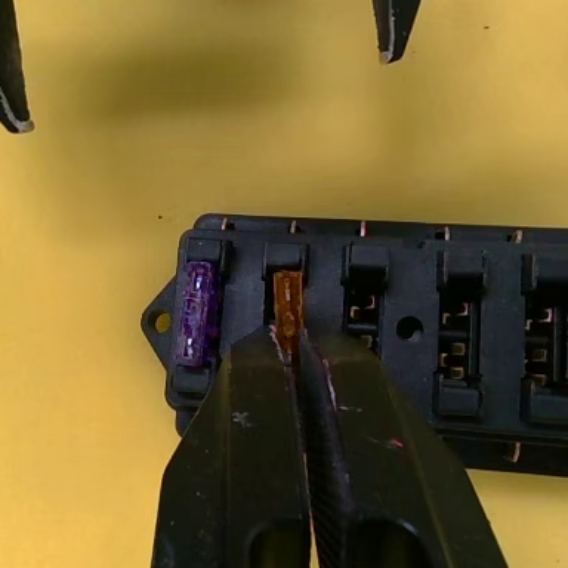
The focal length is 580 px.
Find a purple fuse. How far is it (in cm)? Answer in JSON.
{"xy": [198, 332], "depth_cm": 10.9}
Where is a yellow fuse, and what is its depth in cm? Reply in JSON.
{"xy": [287, 283], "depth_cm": 10.8}
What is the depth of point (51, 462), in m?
0.131
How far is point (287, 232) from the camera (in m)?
0.113
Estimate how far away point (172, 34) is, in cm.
14.3
